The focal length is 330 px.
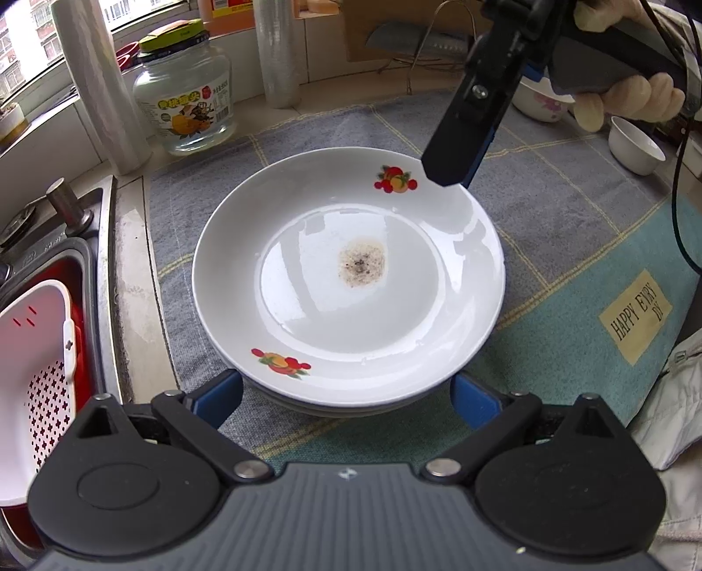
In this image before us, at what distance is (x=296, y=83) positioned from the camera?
1.163 ft

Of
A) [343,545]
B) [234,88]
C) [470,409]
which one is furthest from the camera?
[234,88]

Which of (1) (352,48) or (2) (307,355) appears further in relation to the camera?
(1) (352,48)

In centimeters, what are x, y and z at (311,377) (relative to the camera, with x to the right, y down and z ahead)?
(-1.7, 4.0, 15.3)

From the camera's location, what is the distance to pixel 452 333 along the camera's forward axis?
164mm

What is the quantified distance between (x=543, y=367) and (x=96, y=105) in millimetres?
476

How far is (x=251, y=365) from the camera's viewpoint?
144 millimetres

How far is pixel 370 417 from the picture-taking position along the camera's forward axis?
0.570 ft

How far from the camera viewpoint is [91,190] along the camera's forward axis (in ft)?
0.95

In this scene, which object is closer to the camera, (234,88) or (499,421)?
(499,421)

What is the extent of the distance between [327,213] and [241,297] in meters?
0.08

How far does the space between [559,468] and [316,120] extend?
14.79 inches

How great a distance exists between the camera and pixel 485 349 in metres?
0.19

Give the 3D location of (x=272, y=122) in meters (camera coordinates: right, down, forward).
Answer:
(-0.090, -0.205, 0.348)

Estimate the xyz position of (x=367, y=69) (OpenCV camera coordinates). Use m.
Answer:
(0.032, -0.362, 0.439)

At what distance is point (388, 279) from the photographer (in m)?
0.20

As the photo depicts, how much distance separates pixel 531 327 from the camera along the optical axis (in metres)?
0.20

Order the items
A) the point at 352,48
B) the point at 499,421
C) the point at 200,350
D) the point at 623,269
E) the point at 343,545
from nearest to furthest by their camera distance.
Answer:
the point at 343,545 < the point at 499,421 < the point at 200,350 < the point at 623,269 < the point at 352,48

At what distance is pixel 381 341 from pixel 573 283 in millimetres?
176

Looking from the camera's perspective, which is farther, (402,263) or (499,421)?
(402,263)

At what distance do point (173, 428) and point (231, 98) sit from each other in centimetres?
36.2

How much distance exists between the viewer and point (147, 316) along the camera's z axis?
211 millimetres

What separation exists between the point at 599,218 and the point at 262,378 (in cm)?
35.3
